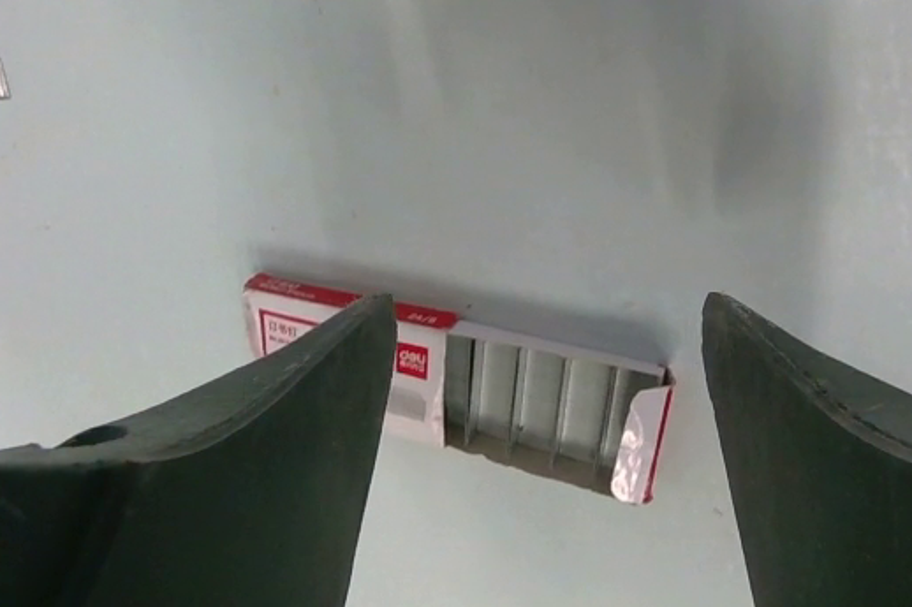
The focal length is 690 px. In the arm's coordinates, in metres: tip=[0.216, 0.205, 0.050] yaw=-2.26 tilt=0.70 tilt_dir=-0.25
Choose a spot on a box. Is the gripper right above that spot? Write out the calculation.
Box: at (553, 410)
Where the gripper would land: (591, 269)
Error right in the image ≈ -0.009 m
Error up in the image ≈ -0.040 m
Image right, in the arm's axes = (cos(yaw), sin(yaw)) = (cos(-2.26), sin(-2.26)) = (-0.636, -0.772)
Image up, in the arm's axes = (-sin(yaw), cos(yaw)) = (0.772, -0.636)
Move = error right * image right + error up * image up = -0.009 * (-0.636, -0.772) + (-0.040) * (0.772, -0.636) = (-0.025, 0.032) m
New position = tip + move = (0.216, 0.205) + (-0.025, 0.032) = (0.191, 0.237) m
Distance to move = sqrt((-0.025)^2 + 0.032^2) = 0.041 m
Lined up (within 0.02 m)? 0.041 >= 0.02, so no
